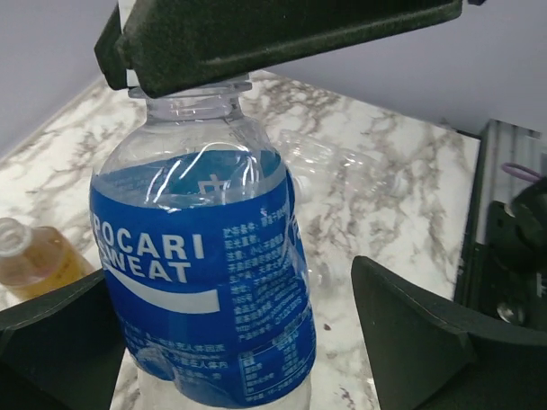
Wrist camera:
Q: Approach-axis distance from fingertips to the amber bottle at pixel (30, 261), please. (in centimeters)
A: 8.9 centimeters.
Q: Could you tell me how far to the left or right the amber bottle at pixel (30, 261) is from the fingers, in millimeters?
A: Left: 198 millimeters.
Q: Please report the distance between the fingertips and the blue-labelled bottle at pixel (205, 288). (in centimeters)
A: 6.5 centimeters.
